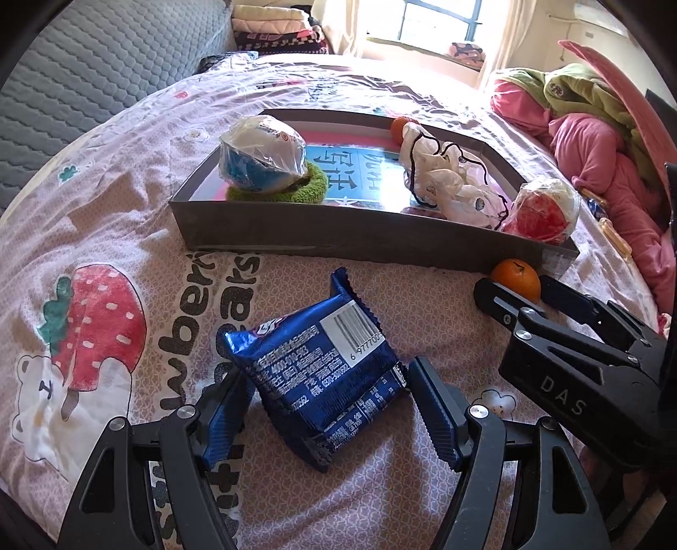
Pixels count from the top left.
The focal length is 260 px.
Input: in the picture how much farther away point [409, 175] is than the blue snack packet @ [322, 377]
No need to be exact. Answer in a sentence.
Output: It's 7 cm farther away.
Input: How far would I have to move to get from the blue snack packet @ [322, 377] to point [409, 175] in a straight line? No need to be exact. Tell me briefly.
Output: About 14 cm, straight-line.
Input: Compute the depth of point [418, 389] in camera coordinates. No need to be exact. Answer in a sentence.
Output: It's 10 cm away.
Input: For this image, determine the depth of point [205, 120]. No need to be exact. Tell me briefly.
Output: Close to 28 cm.
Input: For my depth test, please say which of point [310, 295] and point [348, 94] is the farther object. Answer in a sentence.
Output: Point [348, 94] is more distant.
